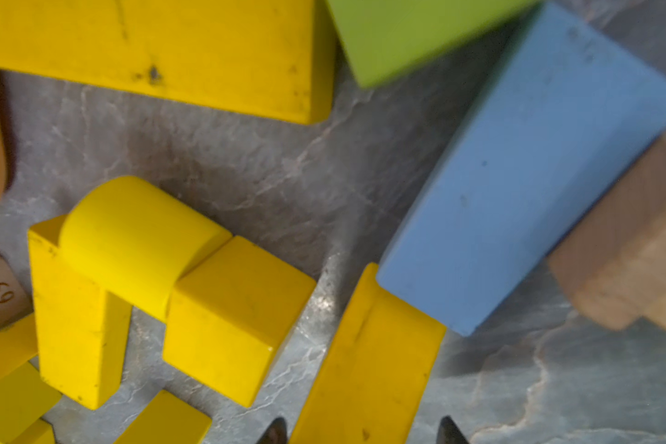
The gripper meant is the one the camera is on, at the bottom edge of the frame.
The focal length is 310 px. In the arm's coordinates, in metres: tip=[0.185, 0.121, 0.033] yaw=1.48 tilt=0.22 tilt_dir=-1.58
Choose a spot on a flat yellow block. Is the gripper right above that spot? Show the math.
Flat yellow block: at (365, 390)
Going straight down, the gripper lands at: (375, 375)
Error right in the image ≈ 0.002 m
Error up in the image ≈ 0.025 m, ignoring height (the point only appears below the landing spot because of the viewpoint)
Image right, in the arm's axes = (cos(yaw), sin(yaw)) = (cos(1.48), sin(1.48)) = (0.091, 0.996)
Image up, in the arm's axes = (-sin(yaw), cos(yaw)) = (-0.996, 0.091)
Move = error right * image right + error up * image up = 0.002 * (0.091, 0.996) + 0.025 * (-0.996, 0.091) = (-0.025, 0.004) m
Target = tip + move = (0.185, 0.121) + (-0.025, 0.004) = (0.160, 0.125) m
Length of the move = sqrt((-0.025)^2 + 0.004^2) = 0.025 m
Lined up (within 0.02 m)? 0.025 >= 0.02, so no
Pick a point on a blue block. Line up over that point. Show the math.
Blue block: at (531, 166)
Going straight down, the gripper lands at: (375, 375)
Error right in the image ≈ 0.031 m
Error up in the image ≈ 0.076 m
Image right, in the arm's axes = (cos(yaw), sin(yaw)) = (cos(1.48), sin(1.48)) = (0.091, 0.996)
Image up, in the arm's axes = (-sin(yaw), cos(yaw)) = (-0.996, 0.091)
Move = error right * image right + error up * image up = 0.031 * (0.091, 0.996) + 0.076 * (-0.996, 0.091) = (-0.073, 0.038) m
Target = tip + move = (0.185, 0.121) + (-0.073, 0.038) = (0.112, 0.159) m
Length of the move = sqrt((-0.073)^2 + 0.038^2) = 0.082 m
Lined up to begin with (within 0.02 m)? 0.082 >= 0.02, so no
